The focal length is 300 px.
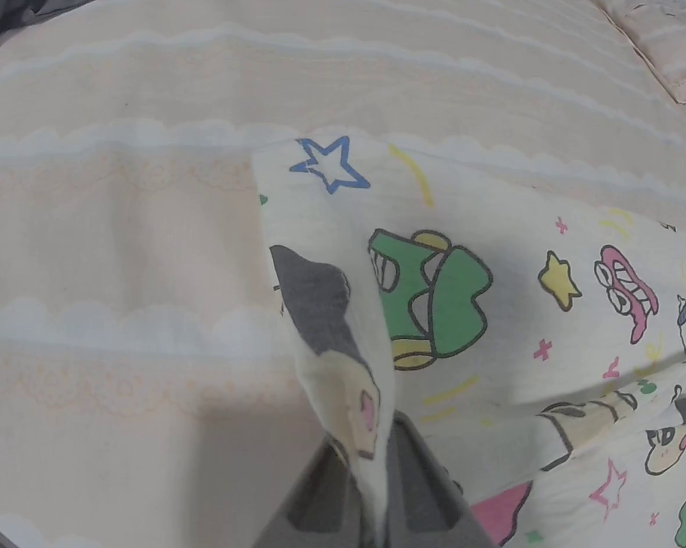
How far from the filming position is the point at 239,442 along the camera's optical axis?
0.080 m

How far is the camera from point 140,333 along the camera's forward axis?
0.278 ft

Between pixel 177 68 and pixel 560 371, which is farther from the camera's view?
pixel 177 68

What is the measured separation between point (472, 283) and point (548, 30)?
0.341m

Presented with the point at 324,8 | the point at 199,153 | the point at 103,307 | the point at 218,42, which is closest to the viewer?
the point at 103,307

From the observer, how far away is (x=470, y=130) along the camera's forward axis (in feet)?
0.437

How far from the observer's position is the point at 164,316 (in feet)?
0.288

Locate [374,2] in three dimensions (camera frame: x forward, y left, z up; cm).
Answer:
(17.1, -1.9, 19.7)

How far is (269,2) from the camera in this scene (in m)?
0.154

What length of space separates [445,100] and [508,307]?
4.39 inches

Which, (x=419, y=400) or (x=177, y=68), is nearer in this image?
(x=419, y=400)

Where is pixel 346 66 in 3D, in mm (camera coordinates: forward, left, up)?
(137, 0, 107)

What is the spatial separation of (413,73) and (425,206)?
0.093 metres

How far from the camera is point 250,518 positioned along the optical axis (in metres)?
0.072

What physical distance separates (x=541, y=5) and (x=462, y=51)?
0.291m

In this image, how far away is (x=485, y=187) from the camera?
4.44 inches

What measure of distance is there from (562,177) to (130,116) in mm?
216

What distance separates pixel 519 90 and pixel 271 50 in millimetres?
155

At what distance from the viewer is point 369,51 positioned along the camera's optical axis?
0.145 m

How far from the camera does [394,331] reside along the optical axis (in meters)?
0.090

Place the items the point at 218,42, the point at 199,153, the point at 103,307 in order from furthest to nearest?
1. the point at 218,42
2. the point at 199,153
3. the point at 103,307

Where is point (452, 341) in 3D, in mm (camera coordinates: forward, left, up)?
(91, -34, -22)

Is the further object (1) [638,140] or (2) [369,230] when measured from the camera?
(1) [638,140]
